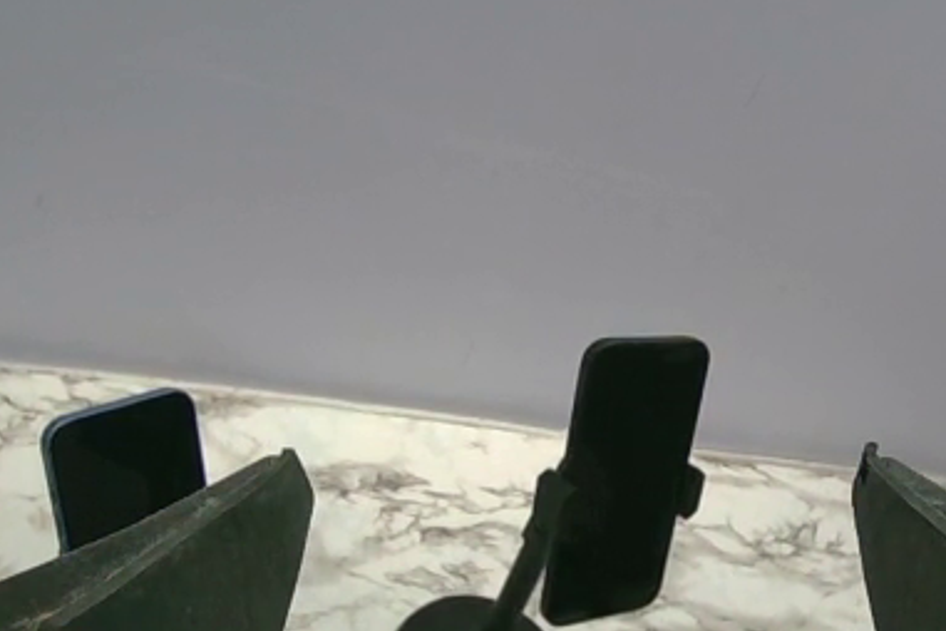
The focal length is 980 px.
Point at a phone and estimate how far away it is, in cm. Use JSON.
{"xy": [125, 458], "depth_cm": 44.9}
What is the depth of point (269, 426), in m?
0.71
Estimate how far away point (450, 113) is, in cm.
65.3
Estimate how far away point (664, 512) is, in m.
0.49
